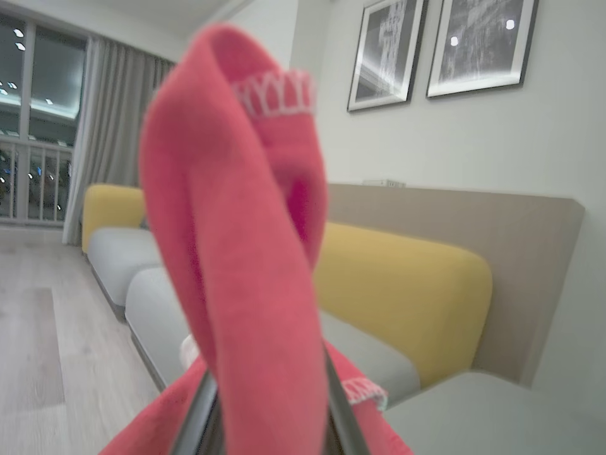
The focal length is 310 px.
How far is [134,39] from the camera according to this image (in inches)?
134.50

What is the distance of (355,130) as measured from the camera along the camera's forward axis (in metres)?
2.276

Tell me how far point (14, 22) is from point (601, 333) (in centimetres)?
519.6

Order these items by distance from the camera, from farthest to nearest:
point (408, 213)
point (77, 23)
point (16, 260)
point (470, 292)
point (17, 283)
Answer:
point (77, 23) > point (16, 260) > point (17, 283) > point (408, 213) > point (470, 292)

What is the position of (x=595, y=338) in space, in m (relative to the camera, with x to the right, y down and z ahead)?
(1.070, 0.407, 1.235)

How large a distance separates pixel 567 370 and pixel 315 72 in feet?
7.559

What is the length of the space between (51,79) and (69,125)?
0.523m

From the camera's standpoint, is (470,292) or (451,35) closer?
(470,292)

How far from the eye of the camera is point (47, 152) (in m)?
3.239

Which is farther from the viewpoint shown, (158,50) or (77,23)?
(158,50)

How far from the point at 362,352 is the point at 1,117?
169.02 inches

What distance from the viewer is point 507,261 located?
114.6cm

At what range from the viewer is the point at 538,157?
1.510 meters

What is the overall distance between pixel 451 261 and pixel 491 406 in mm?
404

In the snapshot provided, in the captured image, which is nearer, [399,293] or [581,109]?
[399,293]

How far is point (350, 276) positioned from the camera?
121.3cm

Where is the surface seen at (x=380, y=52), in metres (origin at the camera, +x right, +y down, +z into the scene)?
(0.522, -1.175, 2.183)

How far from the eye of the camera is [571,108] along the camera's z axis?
56.49 inches

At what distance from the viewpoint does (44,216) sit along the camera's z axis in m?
3.285

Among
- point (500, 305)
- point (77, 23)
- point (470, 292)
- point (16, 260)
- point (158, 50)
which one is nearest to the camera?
point (470, 292)

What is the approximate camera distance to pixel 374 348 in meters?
0.911

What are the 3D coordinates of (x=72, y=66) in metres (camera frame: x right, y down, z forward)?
(-2.662, -1.879, 3.344)

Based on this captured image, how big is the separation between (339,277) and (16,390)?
120.3 cm
